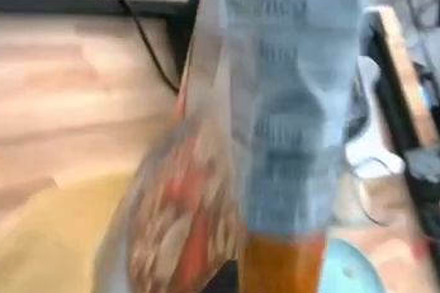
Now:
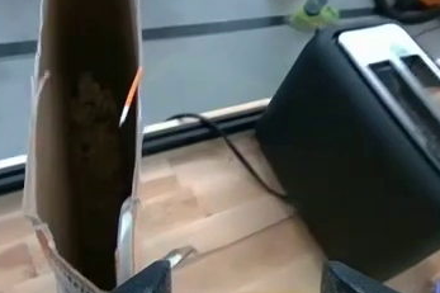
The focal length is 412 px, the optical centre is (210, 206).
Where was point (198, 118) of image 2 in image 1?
out of view
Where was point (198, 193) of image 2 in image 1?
[99, 68]
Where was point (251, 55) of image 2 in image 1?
out of view
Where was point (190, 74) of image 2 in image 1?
out of view
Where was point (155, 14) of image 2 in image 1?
out of view
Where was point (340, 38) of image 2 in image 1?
out of view
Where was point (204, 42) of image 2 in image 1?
out of view
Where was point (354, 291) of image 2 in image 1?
on the gripper
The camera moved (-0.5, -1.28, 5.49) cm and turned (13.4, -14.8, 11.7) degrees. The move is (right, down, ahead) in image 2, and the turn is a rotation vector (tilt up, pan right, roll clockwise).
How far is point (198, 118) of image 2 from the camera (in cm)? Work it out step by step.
In image 1: out of view, so can't triangulate
Depth by eye: about 51.1 cm
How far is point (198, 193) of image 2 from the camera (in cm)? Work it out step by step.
In image 1: (99, 68)
Lens distortion: small
With the camera's turn undone = (99, 68) rotated by (-13.4, 14.8, -11.7) degrees = (196, 185)
Shift in y = 185 - 193 = -8 px, too small to triangulate
Depth by eye: about 48.4 cm
